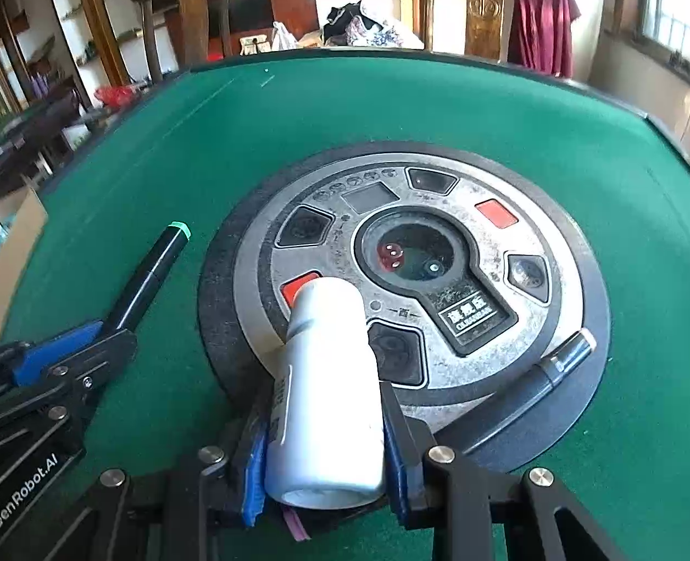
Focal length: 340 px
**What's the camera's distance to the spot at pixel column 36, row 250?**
21.5 cm.

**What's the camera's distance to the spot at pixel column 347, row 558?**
9.1 cm.

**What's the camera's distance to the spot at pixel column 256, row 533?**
9.7 cm.

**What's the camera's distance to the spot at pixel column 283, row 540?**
9.6 cm.

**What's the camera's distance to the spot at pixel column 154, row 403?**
13.1 cm.

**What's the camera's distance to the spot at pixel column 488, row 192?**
20.5 cm.

